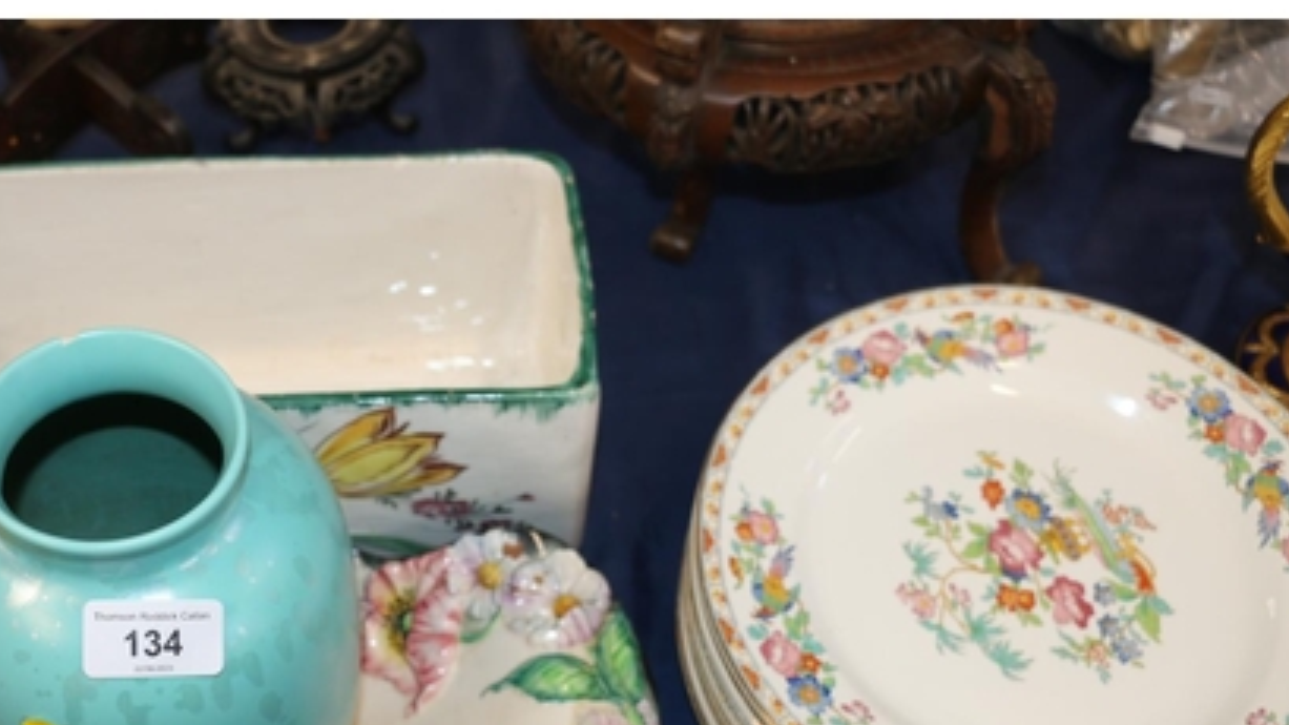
[request] Report the longest visible dimension of the vase opening. No need to be exact.
[reply] 85 mm
[request] Tell me the actual length of the carved wooden stand at pixel (808, 102). No need to be exact.
[reply] 238 mm
[request] From the camera's point of view, which is nearer: the vase opening or the carved wooden stand at pixel (808, 102)?
[reply] The vase opening
[request] Which has the larger distance to the camera, the dark wooden furniture leg at pixel (1003, 159) or the vase neck?
[reply] The dark wooden furniture leg
